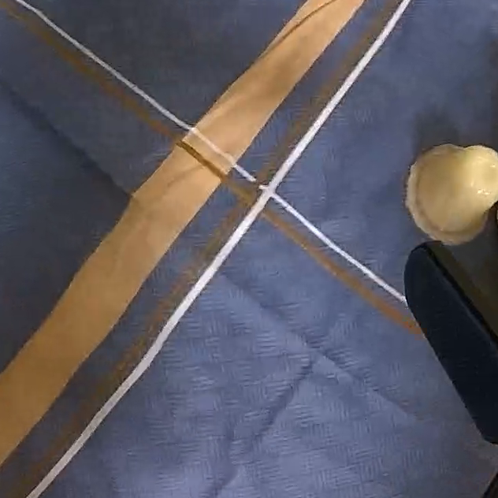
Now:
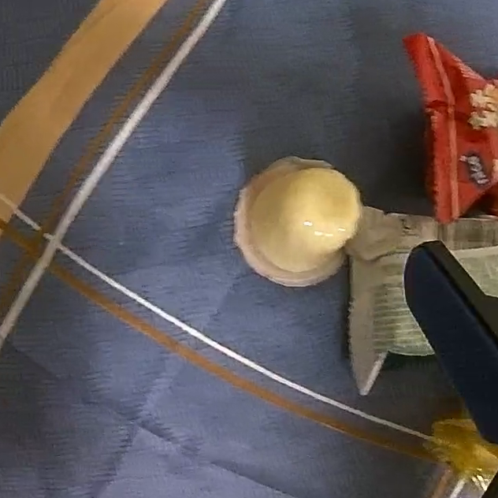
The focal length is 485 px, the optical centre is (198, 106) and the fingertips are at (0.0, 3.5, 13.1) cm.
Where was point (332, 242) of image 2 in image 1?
[487, 202]
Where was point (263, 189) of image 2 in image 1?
[428, 165]
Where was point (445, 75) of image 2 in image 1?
out of view
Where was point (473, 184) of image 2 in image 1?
out of view
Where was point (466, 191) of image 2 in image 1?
out of view
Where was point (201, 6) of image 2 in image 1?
[381, 21]
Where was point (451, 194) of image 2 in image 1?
out of view
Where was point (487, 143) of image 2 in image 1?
out of view
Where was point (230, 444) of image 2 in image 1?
[392, 375]
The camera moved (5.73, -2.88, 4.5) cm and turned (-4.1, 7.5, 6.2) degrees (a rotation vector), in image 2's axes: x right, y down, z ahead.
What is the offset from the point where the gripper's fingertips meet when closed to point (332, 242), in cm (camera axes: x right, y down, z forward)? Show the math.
Same point in image 1: (487, 202)
Lens distortion: large, but it has little effect on this depth
Corrected for the turn = (487, 202) rotated by (4.1, -7.5, -6.2) degrees = (411, 135)
Shift in y = 135 − 242 = -107 px
Pixels from centre = 135 − 106 = 29 px
Depth = (focal length × move down − pixels from centre × move ahead) / shift = (485 × (-2.88) − 29 × 4.5) / (-107) = (-1396.8 − 130.5) / (-107) = -1527.3 / (-107) = 14.3 cm
Right of the camera ≈ 4.2 cm
Down from the camera ≈ 4.2 cm
From the fingertips = (right, down, depth) − fingertips = (4.2, 4.2, 14.3) − (0.0, 3.5, 13.1) = (4.2, 0.7, 1.2) cm
Between the fingers? maybe
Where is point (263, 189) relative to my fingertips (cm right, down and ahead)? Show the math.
Same point in image 1: (428, 165)
Lens distortion: too large to triangulate
Estimated depth ≈ 17.0 cm
Right of the camera = (x − centre x) × depth / focal length = (263 − 198) × 17.0 / 485 = 2.3 cm
Down from the camera = (y − centre y) × depth / focal length = (189 − 106) × 17.0 / 485 = 2.9 cm
From the fingertips = (right, down, depth) − fingertips = (2.3, 2.9, 17.0) − (0.0, 3.5, 13.1) = (2.3, -0.6, 3.9) cm
Between the fingers? no
